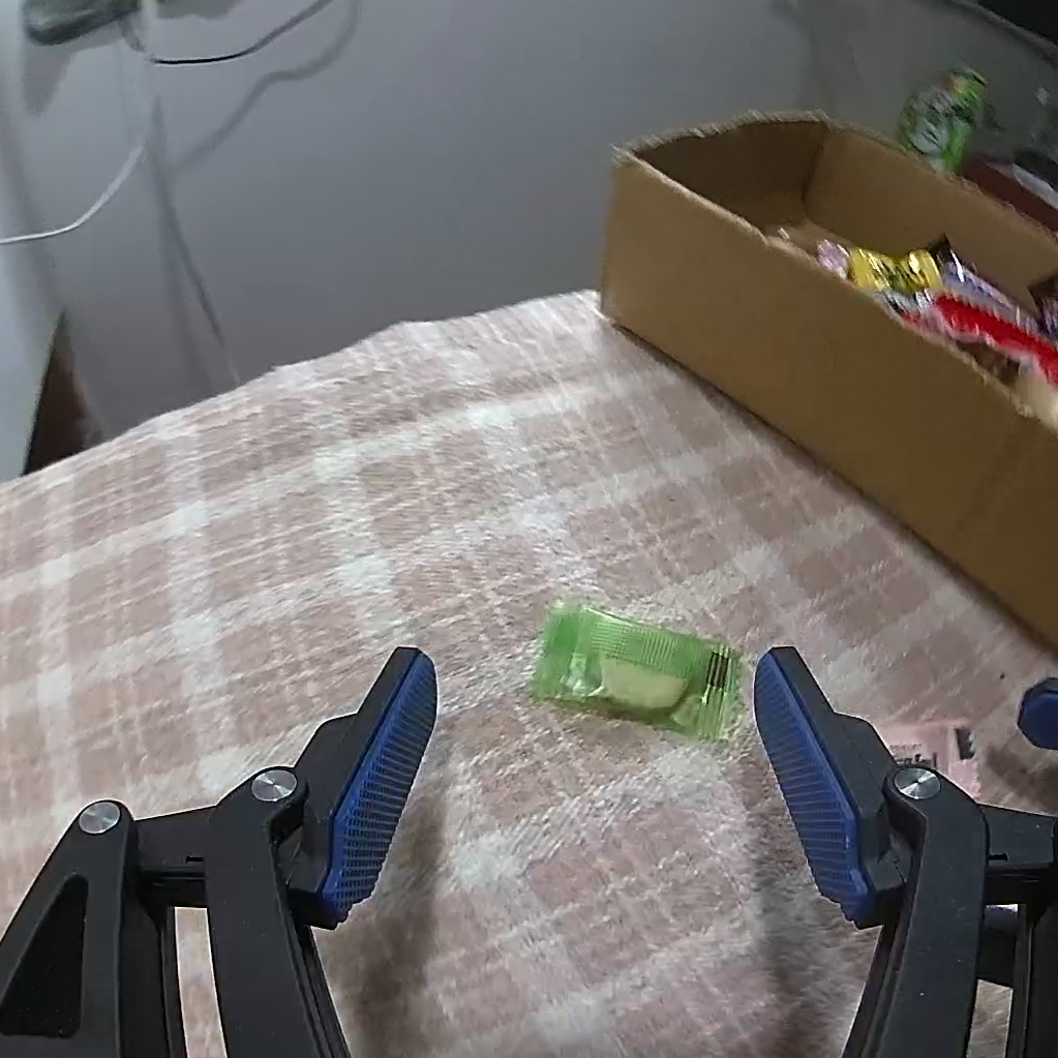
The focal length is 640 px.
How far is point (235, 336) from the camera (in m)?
0.562
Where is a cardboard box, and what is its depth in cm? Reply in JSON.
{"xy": [880, 401], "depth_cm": 16.2}
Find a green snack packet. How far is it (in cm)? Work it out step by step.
Pixel: (605, 663)
Opposite edges: (630, 718), (653, 626)
Size in pixels = √((653 − 630)² + (718 − 626)²) = 95 px
Physical size ≈ 2.2 cm
Depth = focal length × physical size / size in pixels = 640 × 2.2 / 95 = 14.8 cm
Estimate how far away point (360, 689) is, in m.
0.135
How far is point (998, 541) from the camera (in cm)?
15.5
